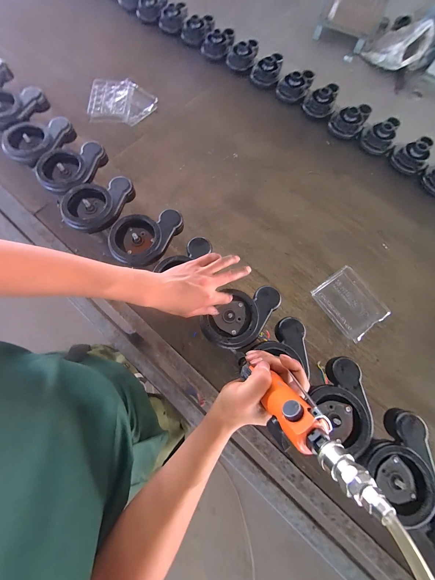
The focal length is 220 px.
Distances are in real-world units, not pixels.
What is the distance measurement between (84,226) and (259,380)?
0.487 m

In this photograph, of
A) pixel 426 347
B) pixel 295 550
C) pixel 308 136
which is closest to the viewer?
pixel 426 347

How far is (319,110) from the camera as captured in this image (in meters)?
0.857

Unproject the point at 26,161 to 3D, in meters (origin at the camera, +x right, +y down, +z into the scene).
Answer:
(-0.477, -0.321, 0.555)

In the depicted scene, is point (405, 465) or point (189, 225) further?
point (189, 225)

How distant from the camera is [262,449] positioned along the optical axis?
21.06 inches

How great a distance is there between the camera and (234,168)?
778 millimetres

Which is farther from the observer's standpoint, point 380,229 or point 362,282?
point 380,229

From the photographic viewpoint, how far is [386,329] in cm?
63.6

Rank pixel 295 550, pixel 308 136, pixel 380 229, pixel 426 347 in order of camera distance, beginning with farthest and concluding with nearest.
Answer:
1. pixel 295 550
2. pixel 308 136
3. pixel 380 229
4. pixel 426 347

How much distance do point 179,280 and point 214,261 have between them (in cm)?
6.9

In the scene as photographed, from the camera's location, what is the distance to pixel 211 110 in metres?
0.861

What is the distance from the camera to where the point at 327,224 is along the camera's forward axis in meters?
0.749

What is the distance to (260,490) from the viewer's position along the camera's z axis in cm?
49.9

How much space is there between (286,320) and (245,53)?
1.119 meters

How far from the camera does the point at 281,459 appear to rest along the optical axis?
0.528 metres

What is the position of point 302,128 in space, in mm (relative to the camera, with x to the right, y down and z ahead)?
(333, -637, 875)

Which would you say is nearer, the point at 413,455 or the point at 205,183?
the point at 413,455

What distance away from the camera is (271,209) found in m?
0.740

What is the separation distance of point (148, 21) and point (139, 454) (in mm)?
1636

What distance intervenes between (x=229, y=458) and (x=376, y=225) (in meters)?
0.835

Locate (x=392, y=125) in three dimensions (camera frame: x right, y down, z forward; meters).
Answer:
(0.613, -0.576, 0.780)

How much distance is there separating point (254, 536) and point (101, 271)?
5.668 feet
